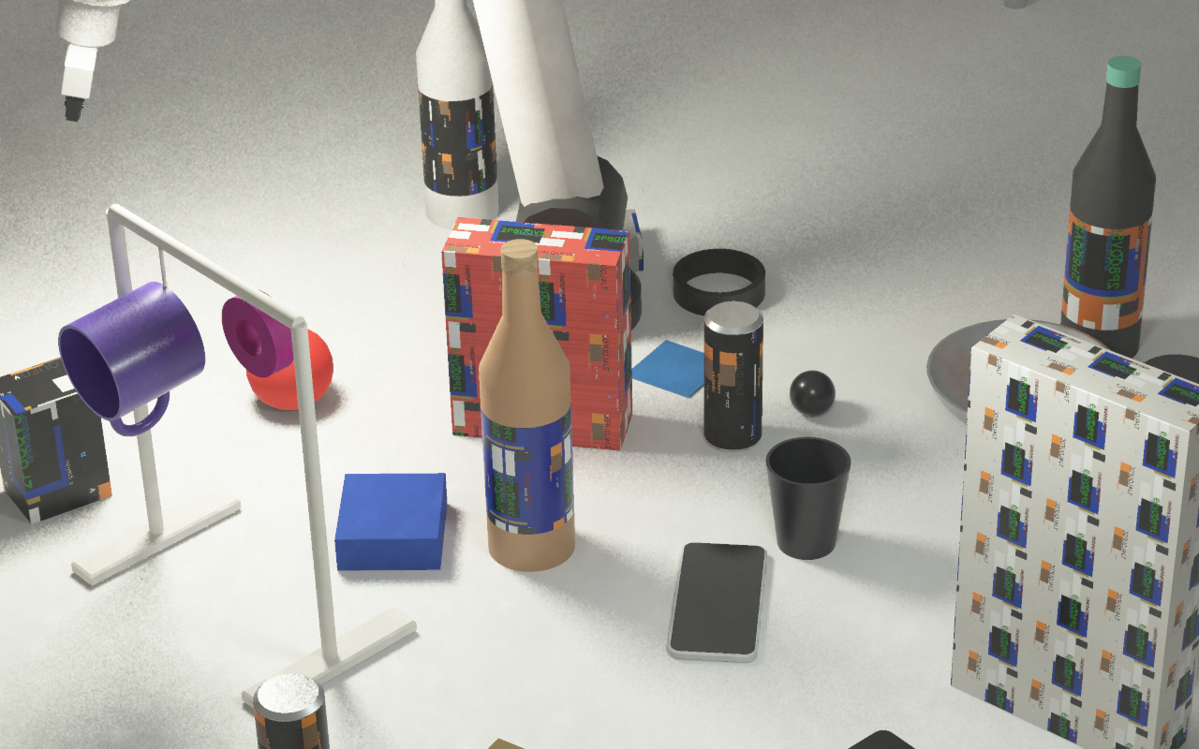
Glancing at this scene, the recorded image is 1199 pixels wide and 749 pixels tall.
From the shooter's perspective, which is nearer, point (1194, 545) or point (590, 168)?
point (1194, 545)

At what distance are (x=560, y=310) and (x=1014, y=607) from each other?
1.726 ft

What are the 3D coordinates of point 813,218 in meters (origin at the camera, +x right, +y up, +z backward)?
(0.222, 0.162, -2.909)

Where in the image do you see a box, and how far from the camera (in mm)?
[50,444], 2459 mm

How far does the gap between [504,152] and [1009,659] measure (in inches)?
40.82

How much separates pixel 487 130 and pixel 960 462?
63.6 centimetres

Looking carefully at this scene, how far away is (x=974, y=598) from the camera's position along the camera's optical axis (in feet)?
7.27

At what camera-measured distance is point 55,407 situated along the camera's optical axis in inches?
96.22

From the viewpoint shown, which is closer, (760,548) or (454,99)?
(760,548)

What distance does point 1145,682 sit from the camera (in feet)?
7.01

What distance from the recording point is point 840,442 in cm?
256.9

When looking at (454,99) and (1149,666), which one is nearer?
(1149,666)

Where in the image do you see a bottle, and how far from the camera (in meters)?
(1111, 221), 2.580 meters

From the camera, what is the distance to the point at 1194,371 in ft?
7.91

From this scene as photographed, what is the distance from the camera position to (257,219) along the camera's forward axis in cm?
293.1

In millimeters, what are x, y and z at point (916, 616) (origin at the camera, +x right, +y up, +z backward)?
(266, -203, -2354)

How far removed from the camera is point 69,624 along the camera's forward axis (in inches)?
93.23

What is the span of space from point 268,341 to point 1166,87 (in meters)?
1.34

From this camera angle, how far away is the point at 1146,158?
257.3cm
